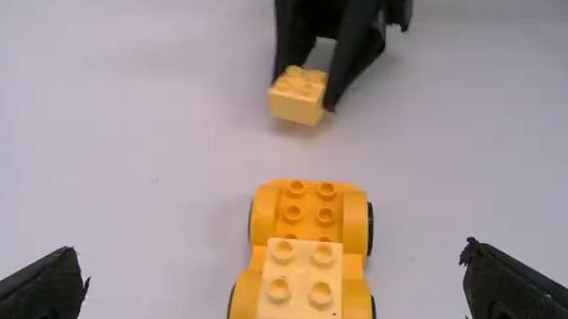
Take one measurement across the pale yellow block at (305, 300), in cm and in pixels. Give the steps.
Real size ≈ 3.2 cm
Edges: (258, 300), (341, 300)
Apparent size = 341 − 258 = 83 px
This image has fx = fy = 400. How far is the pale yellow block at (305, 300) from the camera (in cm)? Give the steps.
Distance = focal length × real size ÷ apparent size = 400 × 3.2 ÷ 83 = 15.4 cm
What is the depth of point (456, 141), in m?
0.259
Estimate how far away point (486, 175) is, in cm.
23.7
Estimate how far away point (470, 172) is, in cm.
24.0
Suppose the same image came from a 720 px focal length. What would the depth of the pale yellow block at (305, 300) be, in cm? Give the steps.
Distance = focal length × real size ÷ apparent size = 720 × 3.2 ÷ 83 = 27.8 cm
